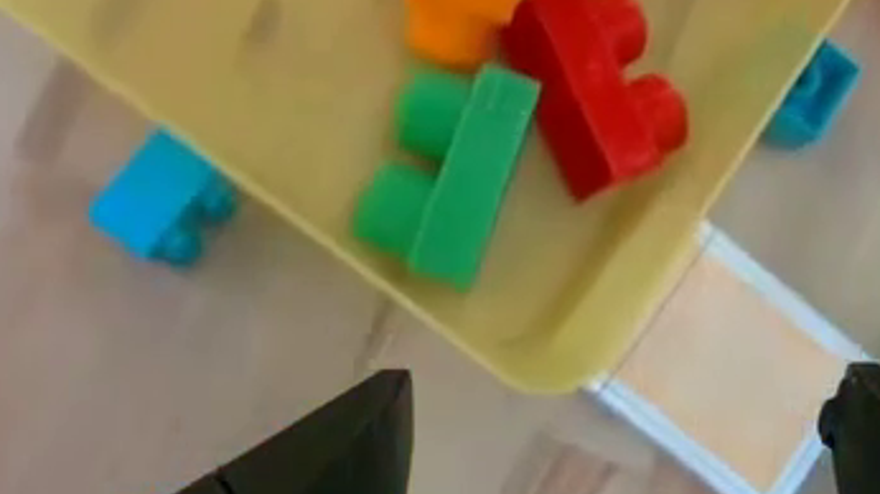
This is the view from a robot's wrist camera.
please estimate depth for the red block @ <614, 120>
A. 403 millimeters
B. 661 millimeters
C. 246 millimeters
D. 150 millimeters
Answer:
C
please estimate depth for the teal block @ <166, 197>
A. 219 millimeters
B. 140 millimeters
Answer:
A
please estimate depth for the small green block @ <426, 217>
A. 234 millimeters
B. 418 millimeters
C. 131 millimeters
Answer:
A
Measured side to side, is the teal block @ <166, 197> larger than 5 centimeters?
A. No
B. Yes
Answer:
A
